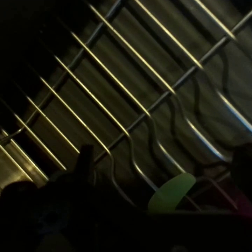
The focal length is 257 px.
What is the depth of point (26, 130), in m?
0.311
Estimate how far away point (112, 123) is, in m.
0.272
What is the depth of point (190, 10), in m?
0.214
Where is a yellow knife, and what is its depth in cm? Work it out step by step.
Position in the image: (171, 193)
Endpoints: (161, 186), (180, 200)
Apparent span = √((180 - 161)² + (200 - 186)²) = 24 px
True span ≈ 2.0 cm
Depth = focal length · true span / apparent span = 257 · 2.0 / 24 = 21.4 cm
